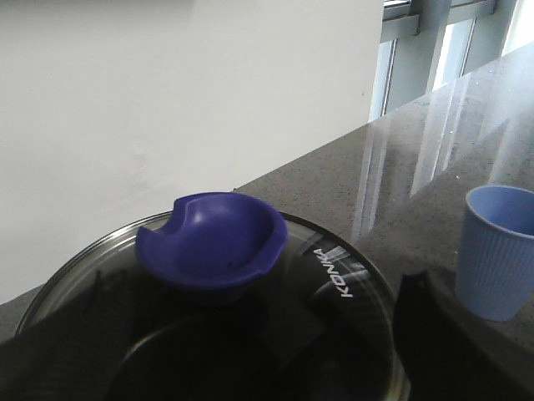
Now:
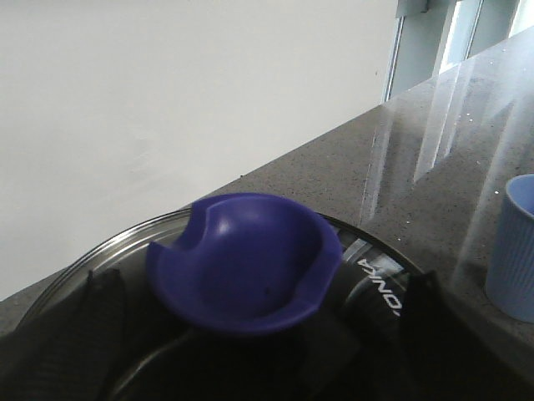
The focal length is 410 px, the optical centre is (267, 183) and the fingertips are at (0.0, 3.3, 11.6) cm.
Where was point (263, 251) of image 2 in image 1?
[229, 236]
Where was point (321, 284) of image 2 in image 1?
[270, 257]
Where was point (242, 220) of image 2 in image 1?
[214, 213]
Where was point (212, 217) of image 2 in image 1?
[190, 210]
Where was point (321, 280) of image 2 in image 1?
[270, 255]
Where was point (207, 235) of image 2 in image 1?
[186, 223]
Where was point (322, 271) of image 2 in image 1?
[271, 249]
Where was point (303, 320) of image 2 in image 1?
[251, 280]
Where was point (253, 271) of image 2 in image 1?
[219, 250]
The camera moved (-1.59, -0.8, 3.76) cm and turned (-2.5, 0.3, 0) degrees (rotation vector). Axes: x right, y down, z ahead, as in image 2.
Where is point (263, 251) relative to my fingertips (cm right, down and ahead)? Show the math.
Match in image 1: (229, 236)
Lens distortion: small
Corrected for the turn = (229, 236) rotated by (2.5, -0.3, 0) degrees = (227, 218)
Shift in x = 227 - 263 = -36 px
Pixels from centre = 227 - 267 = -40 px
Depth = (focal length × move right - pixels from centre × move ahead) / shift = (410 × (-1.59) - (-40) × 3.76) / (-36) = (-651.9 - (-150.4)) / (-36) = -501.5 / (-36) = 13.9 cm
Right of the camera = (x - centre x) × depth / focal length = (263 - 267) × 13.9 / 410 = -0.1 cm
Down from the camera = (y - centre y) × depth / focal length = (251 - 183) × 13.9 / 410 = 2.3 cm
Offset = (right, down, depth) - fingertips = (-0.1, 2.3, 13.9) - (0.0, 3.3, 11.6) = (-0.1, -1.0, 2.3) cm
Between the fingers? no
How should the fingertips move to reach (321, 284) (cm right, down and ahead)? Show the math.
Match in image 1: (270, 257)
Lens distortion: small
Corrected for the turn = (270, 257) rotated by (2.5, -0.3, 0) degrees = (268, 239)
Shift in x = 268 - 321 = -53 px
Pixels from centre = 268 - 267 = 1 px
Depth = (focal length × move right - pixels from centre × move ahead) / shift = (410 × (-1.59) - 1 × 3.76) / (-53) = (-651.9 - 3.76) / (-53) = -655.66 / (-53) = 12.4 cm
Right of the camera = (x - centre x) × depth / focal length = (321 - 267) × 12.4 / 410 = 1.6 cm
Down from the camera = (y - centre y) × depth / focal length = (284 - 183) × 12.4 / 410 = 3.1 cm
Offset = (right, down, depth) - fingertips = (1.6, 3.1, 12.4) - (0.0, 3.3, 11.6) = (1.6, -0.2, 0.8) cm
Between the fingers? maybe
